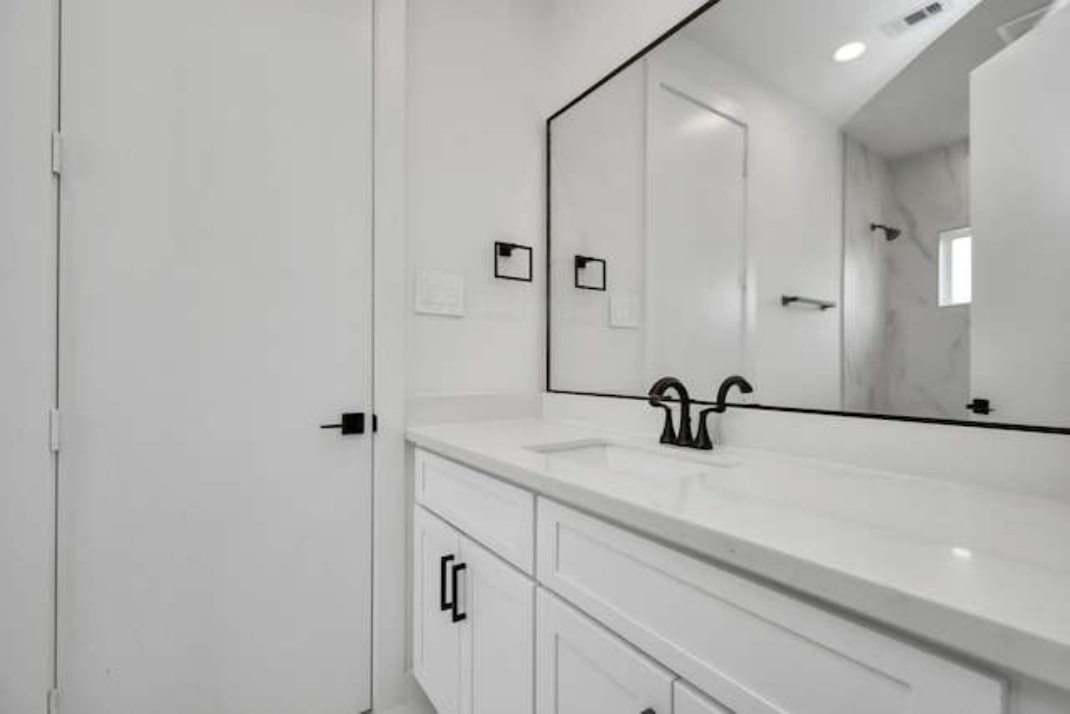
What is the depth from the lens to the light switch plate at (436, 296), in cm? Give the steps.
Opposite edges: (414, 293), (464, 293)
Physical size across the line of sight ≈ 16.2 cm
Apparent size = 464 - 414 = 50 px
Focal length ≈ 480 px
Depth = focal length * physical size / apparent size = 480 * 16.2 / 50 = 155.5 cm
